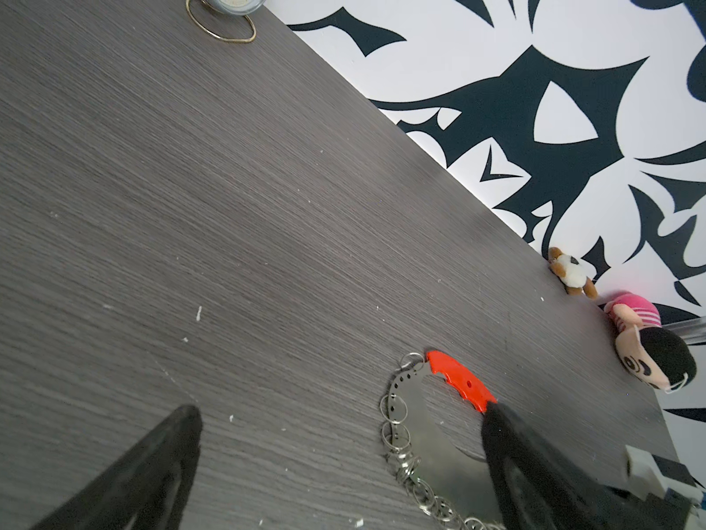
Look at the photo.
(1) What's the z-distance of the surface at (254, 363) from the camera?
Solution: It's roughly 0.211 m from the lens.
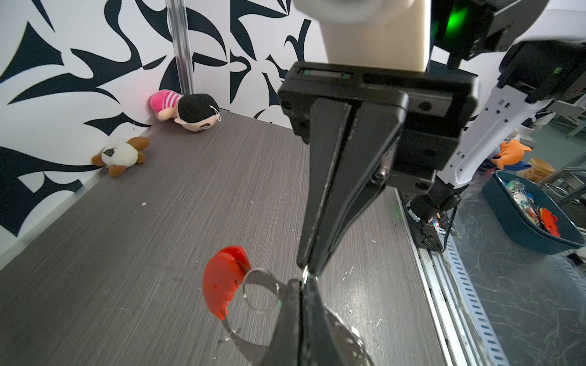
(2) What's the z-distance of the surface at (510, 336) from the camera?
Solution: It's roughly 0.406 m from the lens.
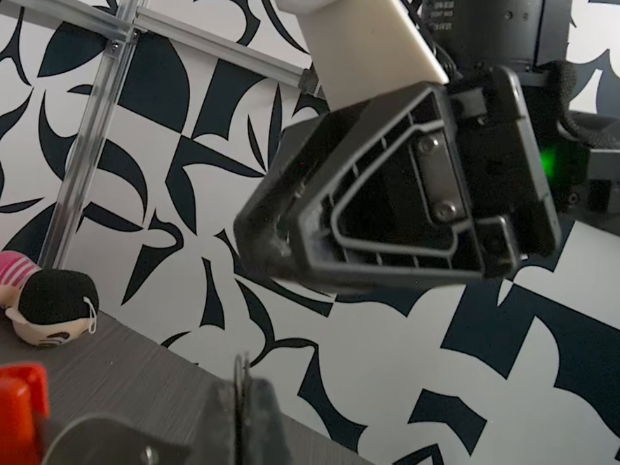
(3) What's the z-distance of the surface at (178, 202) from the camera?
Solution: It's roughly 0.782 m from the lens.
